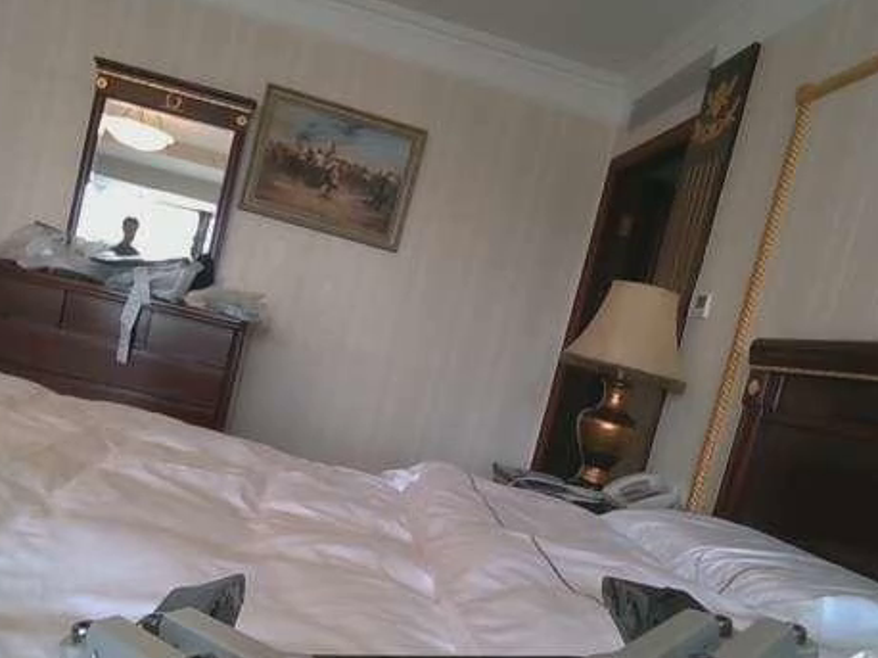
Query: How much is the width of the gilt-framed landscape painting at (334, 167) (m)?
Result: 0.80
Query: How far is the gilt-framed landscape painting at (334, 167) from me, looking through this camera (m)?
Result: 3.71
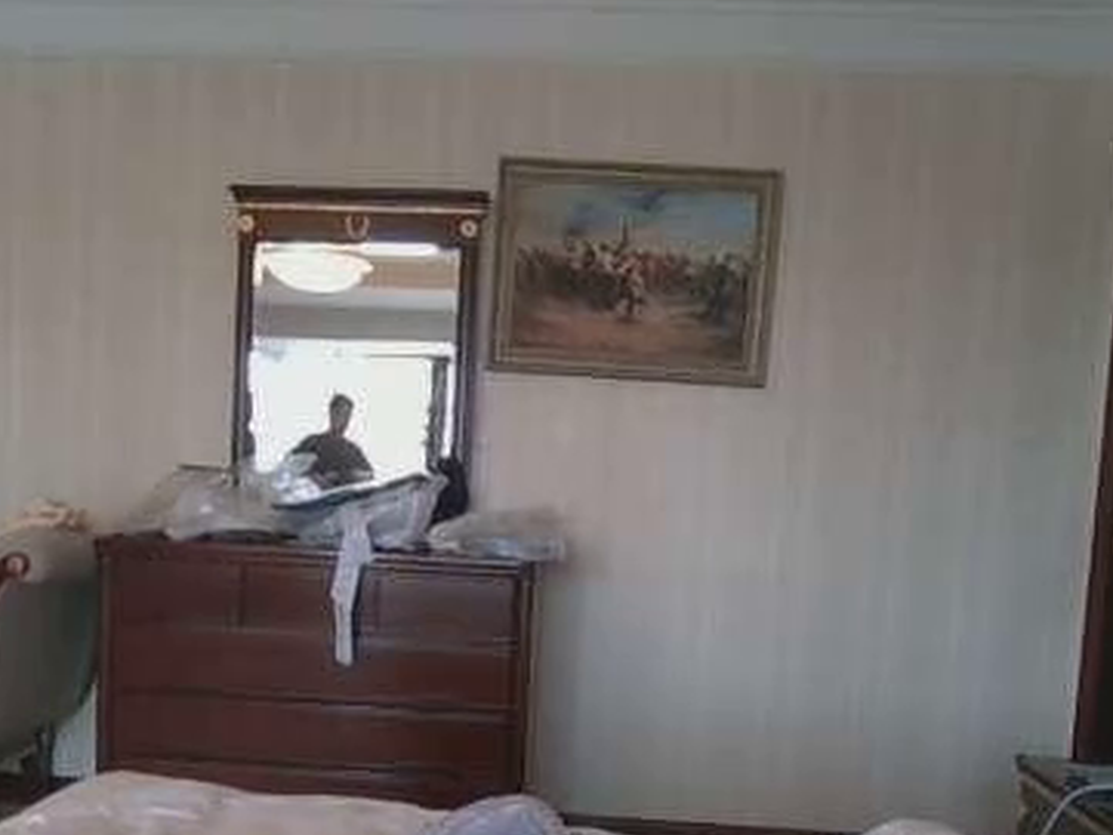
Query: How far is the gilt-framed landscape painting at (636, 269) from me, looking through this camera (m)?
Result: 3.51
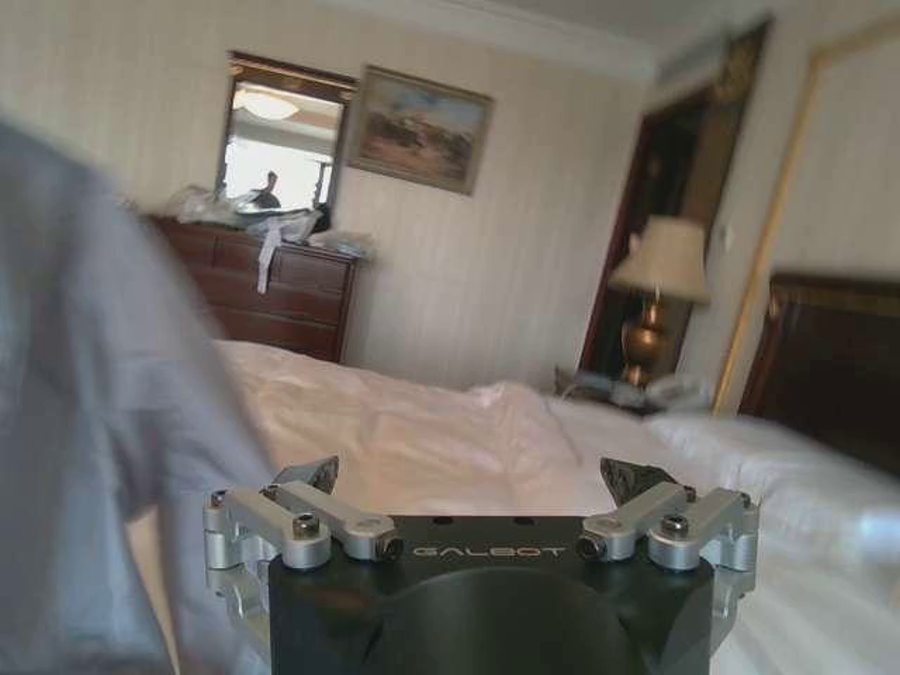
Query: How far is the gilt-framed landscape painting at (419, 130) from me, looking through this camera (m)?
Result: 3.44
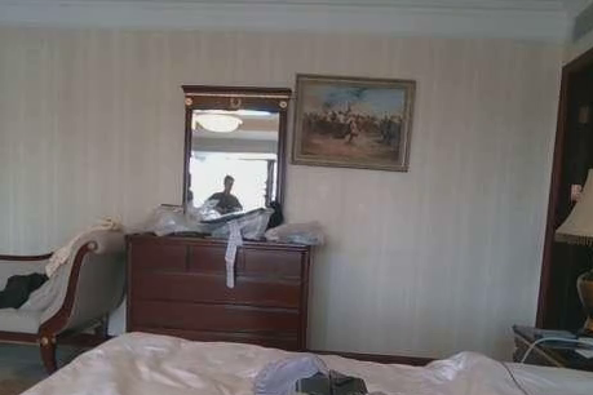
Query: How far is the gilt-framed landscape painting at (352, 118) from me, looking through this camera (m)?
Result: 3.48
